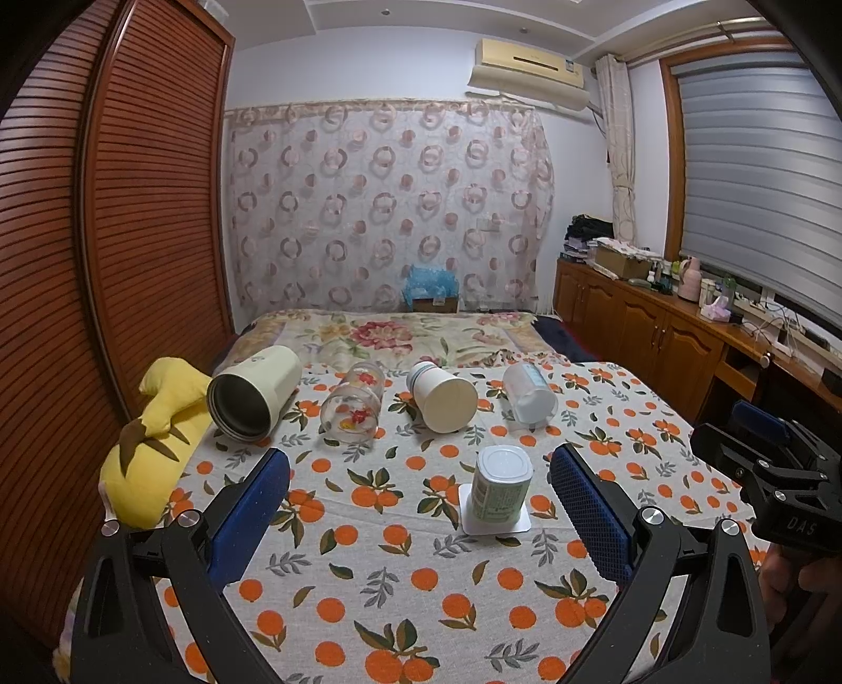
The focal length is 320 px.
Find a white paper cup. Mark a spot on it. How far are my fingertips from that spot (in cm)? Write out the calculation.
Where the fingertips would meet: pixel (420, 442), depth ~ 13.1 cm
White paper cup: pixel (443, 402), depth ~ 36.0 cm
Ahead = object depth - fingertip depth = 36.0 - 13.1 = 22.9 cm
Right of the fingertips ~ 2.6 cm
Down from the fingertips ~ 1.5 cm
Distance = sqrt(ahead**2 + right**2 + down**2) = sqrt(22.9**2 + 2.6**2 + 1.5**2) = 23.1 cm
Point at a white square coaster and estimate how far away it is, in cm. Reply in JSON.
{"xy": [471, 526], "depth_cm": 25.5}
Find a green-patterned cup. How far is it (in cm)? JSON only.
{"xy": [500, 484], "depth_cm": 23.0}
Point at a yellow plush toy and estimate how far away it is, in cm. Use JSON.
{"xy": [152, 442], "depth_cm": 40.3}
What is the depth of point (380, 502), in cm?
28.0
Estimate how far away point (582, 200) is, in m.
2.066
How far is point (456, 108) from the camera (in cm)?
172.6
